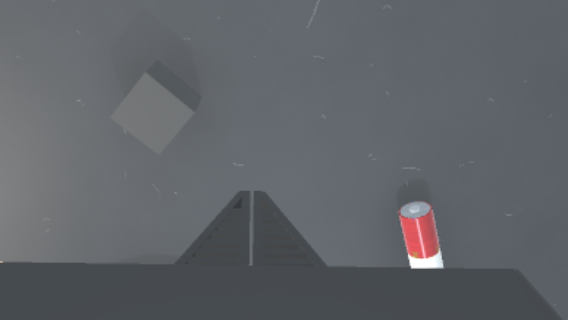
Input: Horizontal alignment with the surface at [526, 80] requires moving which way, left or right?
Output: right
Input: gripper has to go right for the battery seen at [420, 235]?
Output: yes
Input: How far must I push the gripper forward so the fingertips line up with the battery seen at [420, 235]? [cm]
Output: about 13.7 centimetres
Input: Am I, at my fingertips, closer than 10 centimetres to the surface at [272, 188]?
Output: no
